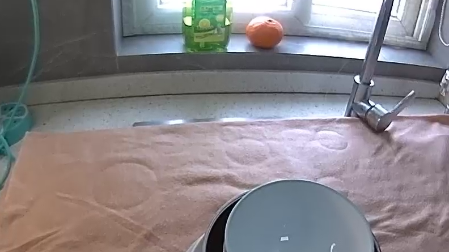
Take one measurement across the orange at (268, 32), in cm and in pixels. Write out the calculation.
Real span ≈ 7.6 cm
Opposite edges: (245, 32), (283, 32)
Span in the image = 283 − 245 = 38 px
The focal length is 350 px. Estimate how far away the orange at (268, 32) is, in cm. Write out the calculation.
Depth = focal length × real span / span in the image = 350 × 7.6 / 38 = 70.0 cm
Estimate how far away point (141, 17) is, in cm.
68.7
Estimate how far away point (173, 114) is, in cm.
63.3
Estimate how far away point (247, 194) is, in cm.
27.1
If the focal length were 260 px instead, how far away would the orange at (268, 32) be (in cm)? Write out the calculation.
Depth = focal length × real span / span in the image = 260 × 7.6 / 38 = 52.0 cm
